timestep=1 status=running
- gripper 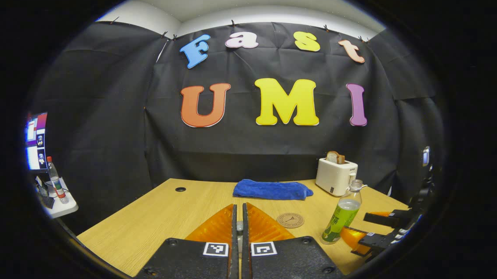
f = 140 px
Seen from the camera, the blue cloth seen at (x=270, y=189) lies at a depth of 53.6 centimetres.
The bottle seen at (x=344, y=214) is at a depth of 18.8 centimetres.
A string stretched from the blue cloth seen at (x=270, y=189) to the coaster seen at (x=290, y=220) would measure 20.1 centimetres.
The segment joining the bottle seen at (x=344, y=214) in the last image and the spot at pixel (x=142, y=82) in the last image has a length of 117.8 centimetres.
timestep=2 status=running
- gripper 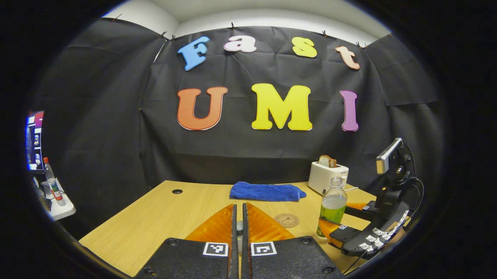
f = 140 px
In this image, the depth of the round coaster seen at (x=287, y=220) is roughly 36.9 centimetres.
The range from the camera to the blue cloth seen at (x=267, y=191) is 56.4 centimetres.
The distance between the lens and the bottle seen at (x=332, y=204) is 20.0 centimetres.
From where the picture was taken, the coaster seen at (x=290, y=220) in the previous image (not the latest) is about 34.4 centimetres away.
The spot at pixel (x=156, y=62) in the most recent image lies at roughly 73.7 centimetres from the camera.
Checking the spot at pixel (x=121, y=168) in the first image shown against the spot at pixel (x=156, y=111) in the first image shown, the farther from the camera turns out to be the spot at pixel (x=156, y=111) in the first image shown.
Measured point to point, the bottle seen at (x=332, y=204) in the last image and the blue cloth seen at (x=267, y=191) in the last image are 39.0 centimetres apart.
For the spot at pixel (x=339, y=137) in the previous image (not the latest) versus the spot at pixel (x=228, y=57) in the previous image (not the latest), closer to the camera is the spot at pixel (x=339, y=137) in the previous image (not the latest).
